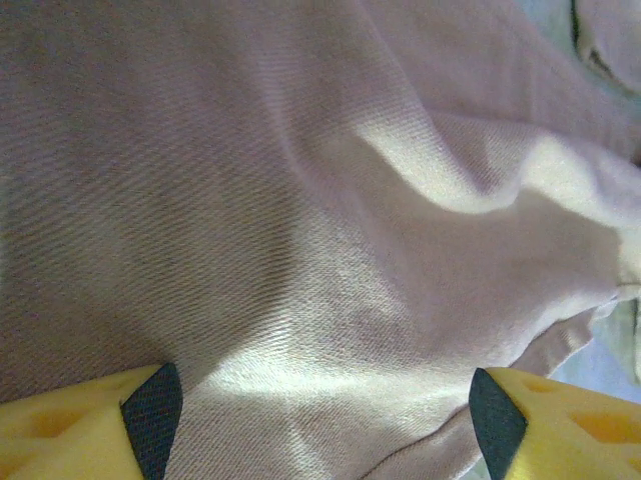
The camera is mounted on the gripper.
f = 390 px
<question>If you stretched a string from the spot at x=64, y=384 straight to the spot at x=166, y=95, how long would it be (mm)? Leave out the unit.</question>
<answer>68</answer>
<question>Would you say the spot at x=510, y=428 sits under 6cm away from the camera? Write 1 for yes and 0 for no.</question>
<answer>0</answer>
